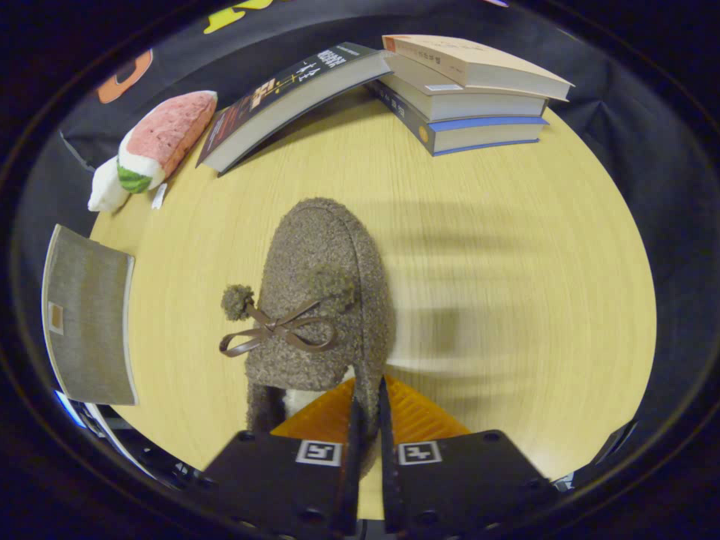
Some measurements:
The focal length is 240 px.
Guess how far the wooden table at (526, 285) is from the lens. Answer in millimeters. A rough figure will do. Number only.
166

please estimate depth for pixel (402, 308)
Answer in millimeters. A rough figure will do. Number only.
176

which one closer to camera, the leaning book at (290, 101) or pixel (497, 324)?
pixel (497, 324)

Depth-wise, pixel (229, 137) or pixel (419, 380): which comes first?
pixel (419, 380)

Tell me the distance between the camera and pixel (441, 211). Answer in millimeters. A rough figure will do. Number only.
198

Say the depth of pixel (408, 328). Answer in millimeters. A rough figure will do. Number only.
171

camera to pixel (413, 294) distance pls
Answer in millimeters. A rough figure will do. Number only.
179

Estimate the distance that separates the wooden table at (526, 285) and pixel (497, 324). Answer in millimeters. A rough figure will do. Number only.
47

